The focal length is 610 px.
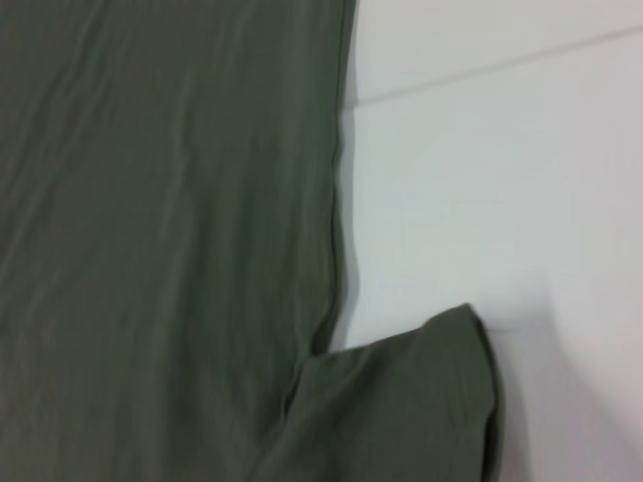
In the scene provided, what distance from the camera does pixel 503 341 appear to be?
10.10 inches

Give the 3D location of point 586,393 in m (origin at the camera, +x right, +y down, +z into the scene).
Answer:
(0.099, 0.057, 0.235)

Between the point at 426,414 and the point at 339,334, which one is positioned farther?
the point at 339,334

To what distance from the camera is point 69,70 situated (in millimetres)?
504

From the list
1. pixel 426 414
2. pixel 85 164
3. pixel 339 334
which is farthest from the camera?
pixel 85 164

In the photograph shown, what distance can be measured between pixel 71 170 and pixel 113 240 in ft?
0.285

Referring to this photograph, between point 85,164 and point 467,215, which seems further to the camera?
point 85,164

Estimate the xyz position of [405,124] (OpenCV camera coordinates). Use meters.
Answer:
(0.043, -0.066, 0.334)

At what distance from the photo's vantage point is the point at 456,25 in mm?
355

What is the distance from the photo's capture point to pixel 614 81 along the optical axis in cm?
29.5

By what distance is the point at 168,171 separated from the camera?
393 mm

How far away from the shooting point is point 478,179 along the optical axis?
299 mm

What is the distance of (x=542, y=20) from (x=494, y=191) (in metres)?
0.109

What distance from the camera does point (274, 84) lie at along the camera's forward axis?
393 millimetres

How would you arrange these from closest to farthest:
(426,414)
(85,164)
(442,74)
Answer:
(426,414)
(442,74)
(85,164)

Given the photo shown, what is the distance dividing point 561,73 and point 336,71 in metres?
0.132

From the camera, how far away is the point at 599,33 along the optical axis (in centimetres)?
31.2

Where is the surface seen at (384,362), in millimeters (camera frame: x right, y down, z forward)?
(25, 52, 264)

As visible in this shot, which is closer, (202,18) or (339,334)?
(339,334)

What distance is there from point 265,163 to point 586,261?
0.187 meters

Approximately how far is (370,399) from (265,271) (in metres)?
0.095

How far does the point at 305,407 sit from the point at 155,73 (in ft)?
0.969

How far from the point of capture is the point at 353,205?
0.321m
